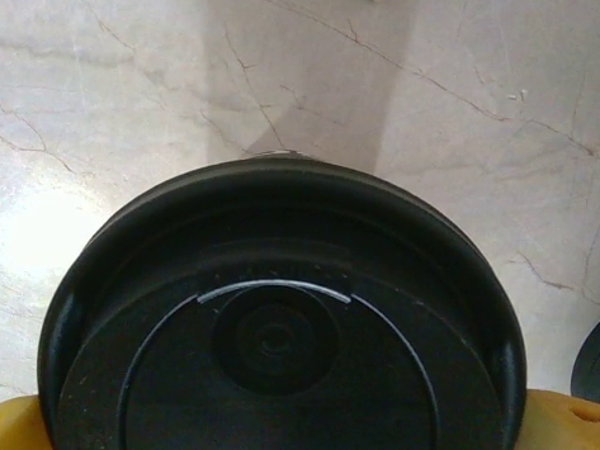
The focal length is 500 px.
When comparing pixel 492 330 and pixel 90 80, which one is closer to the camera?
pixel 492 330

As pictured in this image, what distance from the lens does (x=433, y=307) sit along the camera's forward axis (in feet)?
0.237

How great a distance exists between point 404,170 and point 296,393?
0.418 ft

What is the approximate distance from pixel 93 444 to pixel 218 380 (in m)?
0.023

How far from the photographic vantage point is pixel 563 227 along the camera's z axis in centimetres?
19.8

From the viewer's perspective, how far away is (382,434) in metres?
0.078

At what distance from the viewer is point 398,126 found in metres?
0.183

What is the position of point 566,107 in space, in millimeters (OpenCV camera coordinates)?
(95, -42, 183)

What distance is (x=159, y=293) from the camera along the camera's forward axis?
0.226 ft

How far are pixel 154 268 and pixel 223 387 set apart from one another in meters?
0.021

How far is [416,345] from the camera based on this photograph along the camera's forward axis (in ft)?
0.239

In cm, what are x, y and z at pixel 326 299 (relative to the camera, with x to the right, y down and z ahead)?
(0.4, 1.1, 7.1)

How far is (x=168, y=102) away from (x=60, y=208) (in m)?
0.060

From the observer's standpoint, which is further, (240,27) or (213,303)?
(240,27)

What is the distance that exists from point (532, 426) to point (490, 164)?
0.120 meters

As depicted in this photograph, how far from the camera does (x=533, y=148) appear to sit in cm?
18.8

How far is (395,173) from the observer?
18.9cm

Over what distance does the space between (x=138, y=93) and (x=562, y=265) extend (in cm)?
17.6

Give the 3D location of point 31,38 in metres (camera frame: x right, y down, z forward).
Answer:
(-0.094, -0.065, 0.169)

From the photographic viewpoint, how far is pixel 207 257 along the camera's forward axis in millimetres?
70
